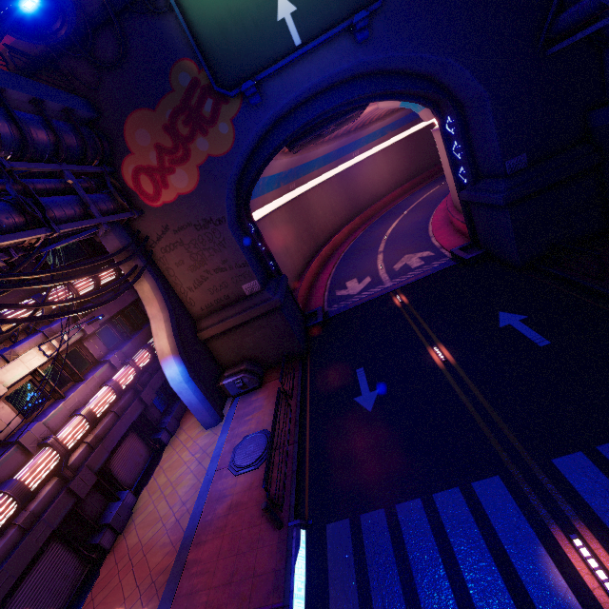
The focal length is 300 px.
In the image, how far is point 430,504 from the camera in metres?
8.17

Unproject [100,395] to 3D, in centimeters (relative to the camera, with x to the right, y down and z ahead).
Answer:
(-891, 397, 1329)

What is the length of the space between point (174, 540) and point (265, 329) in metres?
9.91

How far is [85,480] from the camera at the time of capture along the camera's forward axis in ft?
38.3

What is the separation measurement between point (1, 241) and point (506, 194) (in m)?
19.0

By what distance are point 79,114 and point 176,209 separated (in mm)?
5154

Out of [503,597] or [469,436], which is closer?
[503,597]

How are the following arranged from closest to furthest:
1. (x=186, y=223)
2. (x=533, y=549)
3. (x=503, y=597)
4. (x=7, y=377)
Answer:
1. (x=503, y=597)
2. (x=533, y=549)
3. (x=7, y=377)
4. (x=186, y=223)

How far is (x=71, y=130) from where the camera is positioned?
12172 mm

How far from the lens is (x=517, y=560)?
6484 mm

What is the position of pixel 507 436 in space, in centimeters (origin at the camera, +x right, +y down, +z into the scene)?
(588, 381, 881)

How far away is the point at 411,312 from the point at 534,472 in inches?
396

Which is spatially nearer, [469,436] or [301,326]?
[469,436]

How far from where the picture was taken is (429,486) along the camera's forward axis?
8.59m

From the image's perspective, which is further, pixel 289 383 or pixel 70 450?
pixel 289 383

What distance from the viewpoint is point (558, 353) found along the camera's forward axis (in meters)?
10.5

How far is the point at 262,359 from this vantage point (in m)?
18.2

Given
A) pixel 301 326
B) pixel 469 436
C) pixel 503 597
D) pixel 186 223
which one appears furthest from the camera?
pixel 301 326

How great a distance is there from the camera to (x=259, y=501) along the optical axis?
10484 mm

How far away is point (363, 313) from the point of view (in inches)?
770

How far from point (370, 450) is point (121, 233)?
47.3ft

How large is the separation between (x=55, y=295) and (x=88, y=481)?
7.74 metres

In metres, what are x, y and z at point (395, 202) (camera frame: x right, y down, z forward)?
(13.84, -15.58, 46.38)
